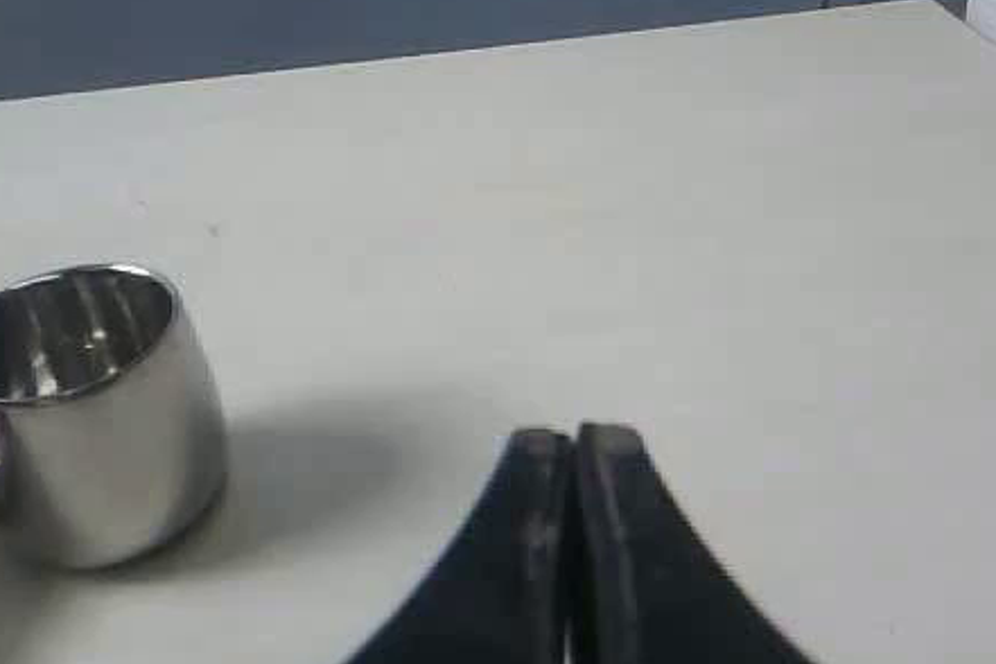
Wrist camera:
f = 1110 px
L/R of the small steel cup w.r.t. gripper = Left.
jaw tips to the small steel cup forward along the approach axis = 17 cm.
